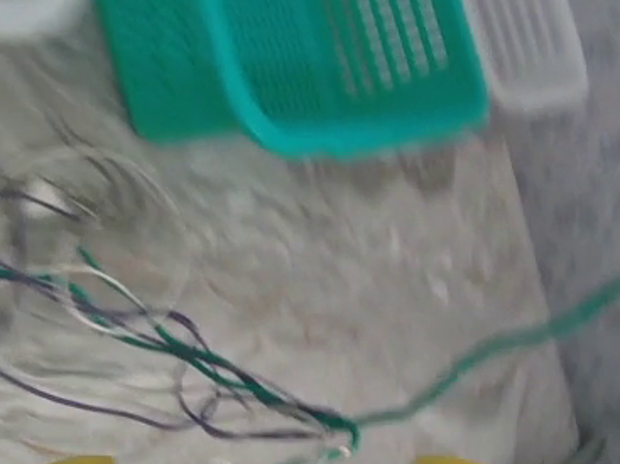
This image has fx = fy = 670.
[INFO] nearer item, the spot at pixel (x=472, y=232) vs the spot at pixel (x=114, y=80): the spot at pixel (x=114, y=80)
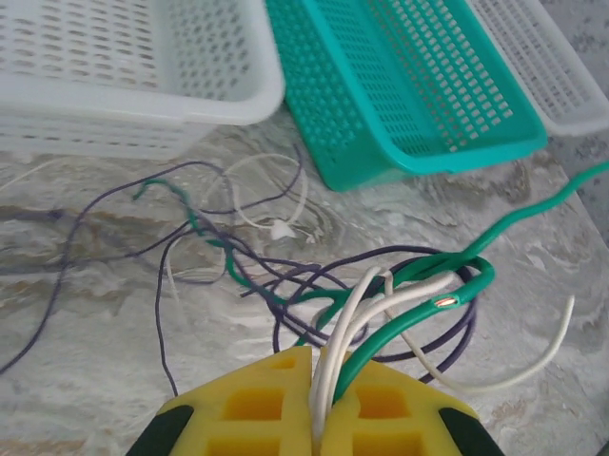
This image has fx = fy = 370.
[INFO] nearer item, the spot at pixel (x=206, y=360) vs the spot at pixel (x=415, y=372): the spot at pixel (x=206, y=360)
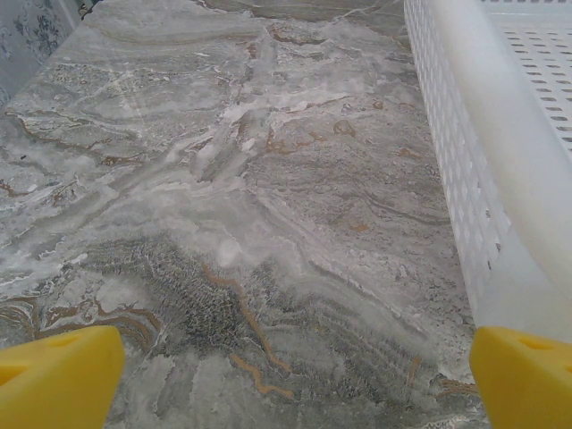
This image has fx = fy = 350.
[INFO] nearer item, the spot at pixel (x=222, y=320) vs the spot at pixel (x=279, y=40): the spot at pixel (x=222, y=320)
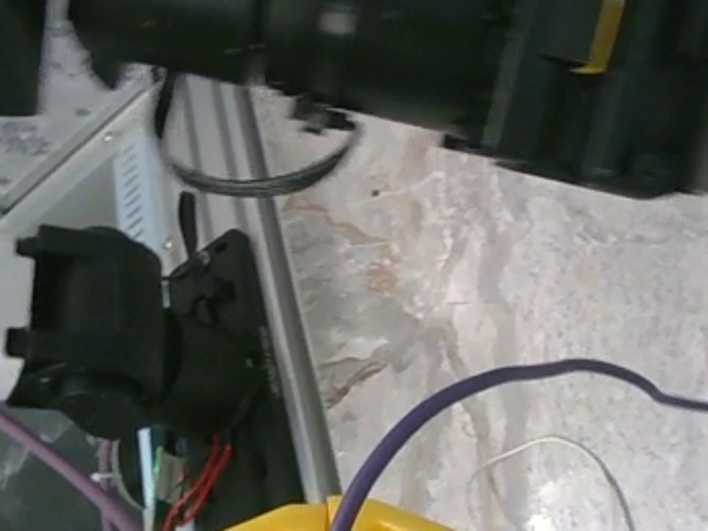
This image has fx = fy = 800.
[INFO] nearer item, the spot at pixel (x=345, y=368) vs the spot at pixel (x=172, y=274): the spot at pixel (x=345, y=368)
